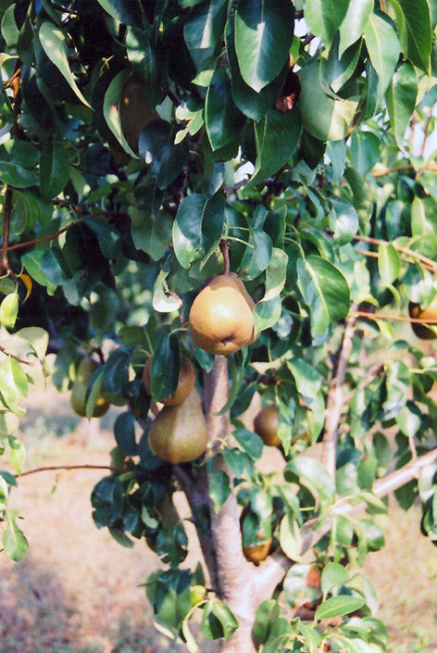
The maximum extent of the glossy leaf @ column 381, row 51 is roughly 7.4cm.
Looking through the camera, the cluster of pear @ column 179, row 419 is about 126.6cm away.
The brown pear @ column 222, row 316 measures 7.8cm across.
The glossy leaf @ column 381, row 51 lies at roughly 82.1cm from the camera.
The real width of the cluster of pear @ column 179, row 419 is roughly 6.6cm.
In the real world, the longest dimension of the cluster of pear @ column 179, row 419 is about 13.7cm.
